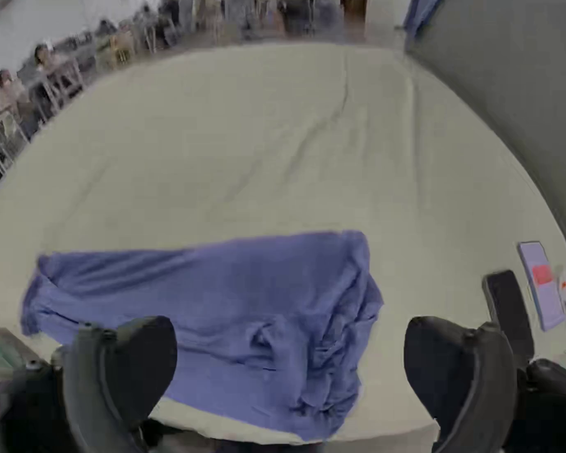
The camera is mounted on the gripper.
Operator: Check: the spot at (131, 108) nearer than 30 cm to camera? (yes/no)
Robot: No
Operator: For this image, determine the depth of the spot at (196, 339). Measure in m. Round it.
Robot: It's roughly 0.24 m from the lens.
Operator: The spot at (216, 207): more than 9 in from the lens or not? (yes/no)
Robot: Yes
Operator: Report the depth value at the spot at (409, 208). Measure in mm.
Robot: 346 mm from the camera.
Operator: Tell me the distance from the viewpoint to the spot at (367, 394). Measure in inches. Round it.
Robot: 8 in, roughly.
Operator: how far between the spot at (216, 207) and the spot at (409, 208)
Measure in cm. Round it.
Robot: I get 31 cm.
